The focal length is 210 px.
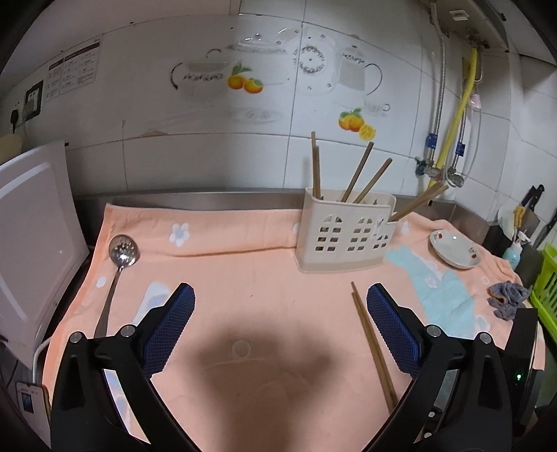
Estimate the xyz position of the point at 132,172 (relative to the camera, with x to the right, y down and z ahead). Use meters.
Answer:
(-0.290, -0.103, 0.341)

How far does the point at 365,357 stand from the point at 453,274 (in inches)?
14.31

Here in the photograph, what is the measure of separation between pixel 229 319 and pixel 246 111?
34.6 cm

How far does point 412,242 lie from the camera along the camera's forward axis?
20.49 inches

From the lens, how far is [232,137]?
0.364m

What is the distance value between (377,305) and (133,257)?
40.6 centimetres

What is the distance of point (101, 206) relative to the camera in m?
0.323

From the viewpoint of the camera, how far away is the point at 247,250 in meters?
0.415

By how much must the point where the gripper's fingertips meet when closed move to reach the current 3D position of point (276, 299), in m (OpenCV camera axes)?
(-0.006, 0.081, 0.190)

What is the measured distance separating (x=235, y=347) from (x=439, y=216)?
70.2 cm

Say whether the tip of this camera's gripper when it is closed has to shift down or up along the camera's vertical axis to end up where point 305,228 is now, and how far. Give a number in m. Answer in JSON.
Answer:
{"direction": "up", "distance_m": 0.029}

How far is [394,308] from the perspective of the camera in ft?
0.264

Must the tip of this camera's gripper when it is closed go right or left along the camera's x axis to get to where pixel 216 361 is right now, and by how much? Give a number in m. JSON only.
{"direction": "left", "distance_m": 0.078}

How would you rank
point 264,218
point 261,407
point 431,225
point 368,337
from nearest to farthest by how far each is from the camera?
1. point 261,407
2. point 368,337
3. point 264,218
4. point 431,225

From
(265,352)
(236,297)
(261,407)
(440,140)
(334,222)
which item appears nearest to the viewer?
(261,407)

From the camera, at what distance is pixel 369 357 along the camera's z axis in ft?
0.760

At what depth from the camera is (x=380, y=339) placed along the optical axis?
0.257m

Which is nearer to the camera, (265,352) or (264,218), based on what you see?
(265,352)

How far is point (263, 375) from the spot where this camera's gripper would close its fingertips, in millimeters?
161

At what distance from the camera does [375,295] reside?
9.7cm

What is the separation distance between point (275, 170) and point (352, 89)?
24.1 cm

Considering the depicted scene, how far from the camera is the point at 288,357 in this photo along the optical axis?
0.232 metres

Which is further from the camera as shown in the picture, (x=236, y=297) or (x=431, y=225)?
(x=431, y=225)

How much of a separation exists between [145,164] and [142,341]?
0.385 m

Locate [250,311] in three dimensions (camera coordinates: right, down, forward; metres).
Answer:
(-0.044, 0.125, 0.293)

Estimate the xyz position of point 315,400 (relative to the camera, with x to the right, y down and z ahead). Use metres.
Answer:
(0.039, 0.197, 0.179)
